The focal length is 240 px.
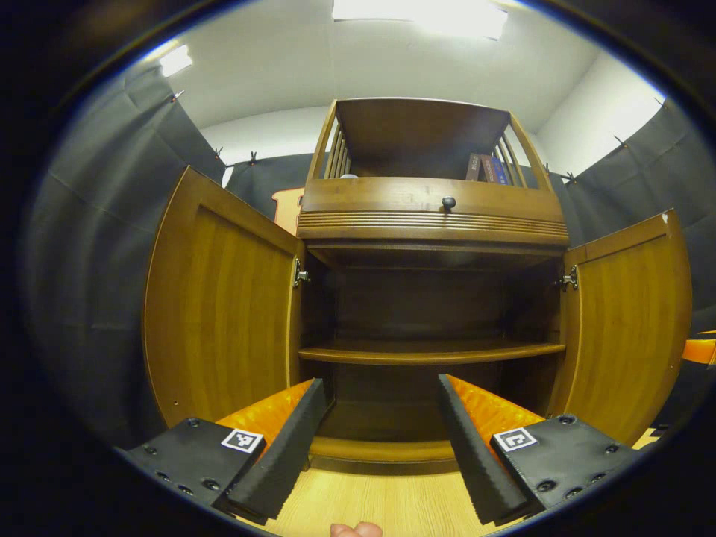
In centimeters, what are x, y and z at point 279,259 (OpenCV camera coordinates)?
(-12.0, -1.5, 34.8)

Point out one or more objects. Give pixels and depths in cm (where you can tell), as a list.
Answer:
- pale wood floor [367,500]
- small round knob [448,202]: 38.9 cm

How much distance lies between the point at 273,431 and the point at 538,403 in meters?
0.610

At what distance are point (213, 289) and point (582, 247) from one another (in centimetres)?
56.4

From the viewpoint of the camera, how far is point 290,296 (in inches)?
14.81

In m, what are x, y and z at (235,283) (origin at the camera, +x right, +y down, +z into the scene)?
(-0.140, 0.018, 0.245)

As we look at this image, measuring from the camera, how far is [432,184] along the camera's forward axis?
0.430 m

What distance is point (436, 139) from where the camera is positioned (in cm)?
70.1

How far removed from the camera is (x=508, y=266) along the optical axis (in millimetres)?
523

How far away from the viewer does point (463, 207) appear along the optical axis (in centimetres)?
40.7

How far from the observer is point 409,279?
0.718 meters

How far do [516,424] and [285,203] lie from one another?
1.083 metres

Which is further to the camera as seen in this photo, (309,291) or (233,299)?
(309,291)

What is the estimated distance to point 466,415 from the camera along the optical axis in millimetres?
81

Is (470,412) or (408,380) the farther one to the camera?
(408,380)

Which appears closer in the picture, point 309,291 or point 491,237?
point 491,237

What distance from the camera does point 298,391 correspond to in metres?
0.129

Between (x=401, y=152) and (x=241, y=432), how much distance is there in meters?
0.962
